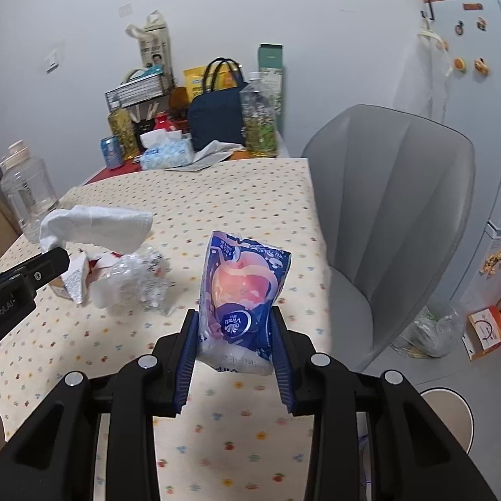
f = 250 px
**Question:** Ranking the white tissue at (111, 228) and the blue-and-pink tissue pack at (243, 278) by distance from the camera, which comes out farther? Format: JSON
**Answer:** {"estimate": "white tissue"}

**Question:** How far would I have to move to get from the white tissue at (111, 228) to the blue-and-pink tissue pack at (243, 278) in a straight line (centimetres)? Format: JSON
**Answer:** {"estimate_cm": 10.3}

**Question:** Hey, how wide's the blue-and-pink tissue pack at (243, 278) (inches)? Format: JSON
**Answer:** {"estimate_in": 1.4}

